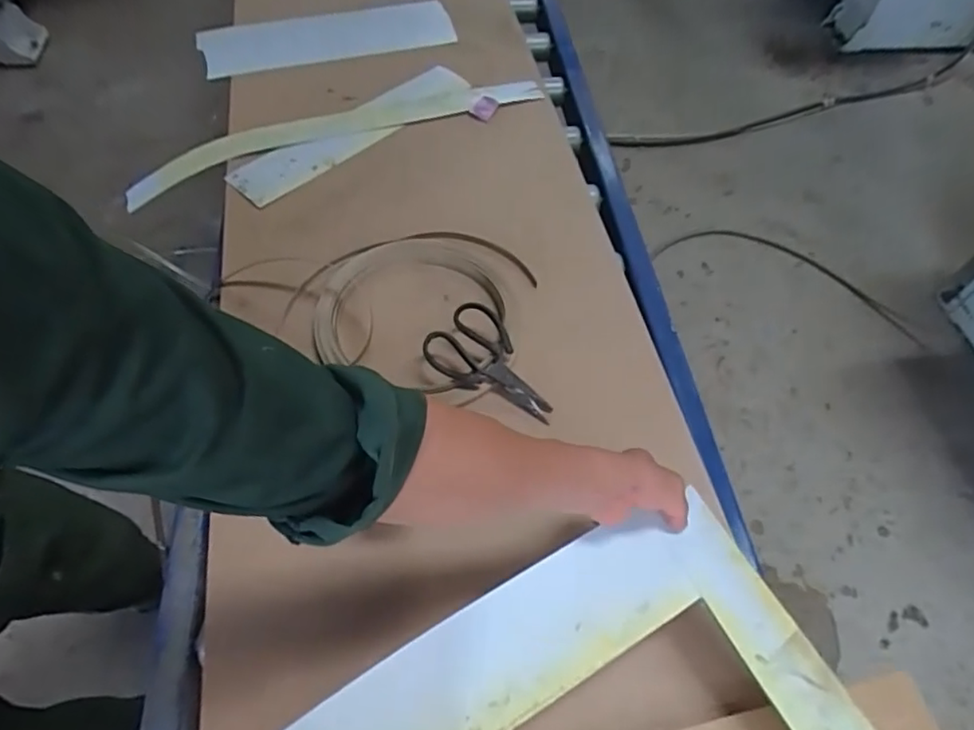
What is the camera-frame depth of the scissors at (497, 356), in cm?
80.2
